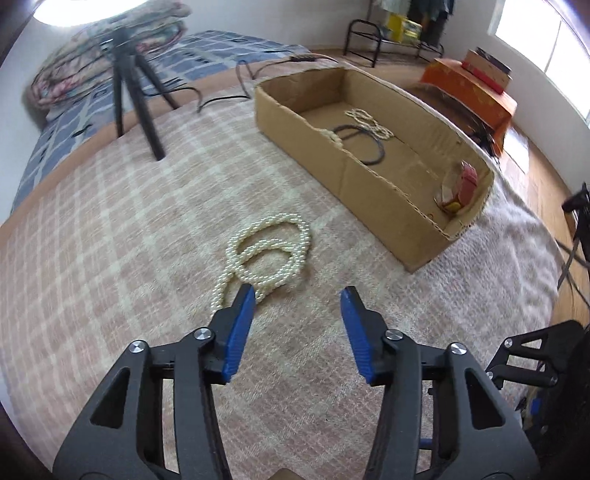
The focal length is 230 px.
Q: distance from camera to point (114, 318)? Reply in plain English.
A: Point (114, 318) lies at roughly 14.3 centimeters from the camera.
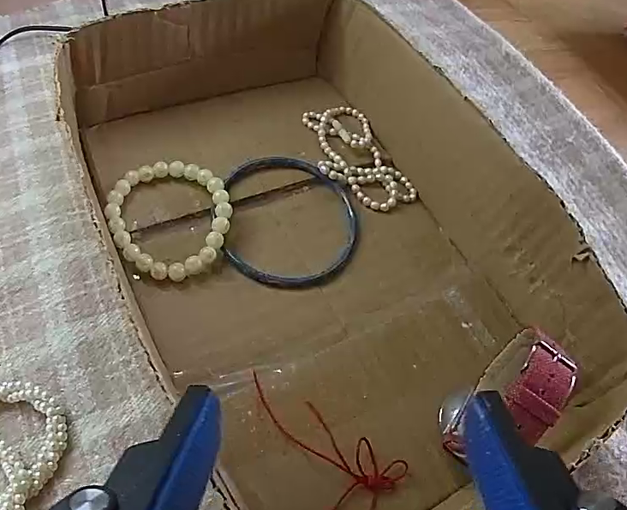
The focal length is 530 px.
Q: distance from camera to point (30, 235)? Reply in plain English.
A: Point (30, 235) lies at roughly 22.5 centimeters from the camera.
